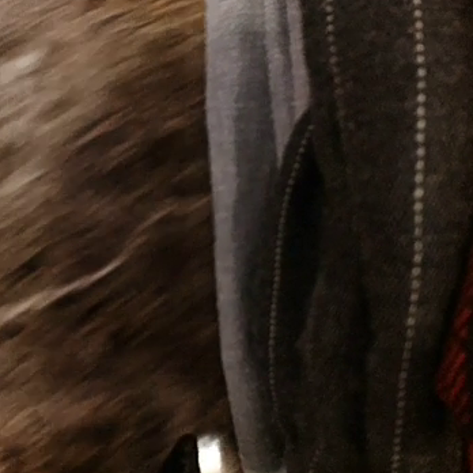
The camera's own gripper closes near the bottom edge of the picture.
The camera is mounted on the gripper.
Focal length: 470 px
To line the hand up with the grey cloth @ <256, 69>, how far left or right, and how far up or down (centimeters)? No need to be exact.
0 cm left; 8 cm up.
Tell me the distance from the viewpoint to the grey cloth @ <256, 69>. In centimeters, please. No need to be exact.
8 cm.
